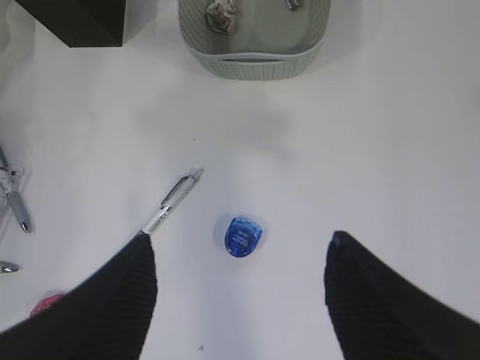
Question: For alignment with the blue sharpener, is a rightward move of the end effector required? Return a boolean.
Answer: true

Question: Given the gripper's current pointing direction, how far ahead of the fingertips is the blue sharpener, in inches?
Answer: 9.1 inches

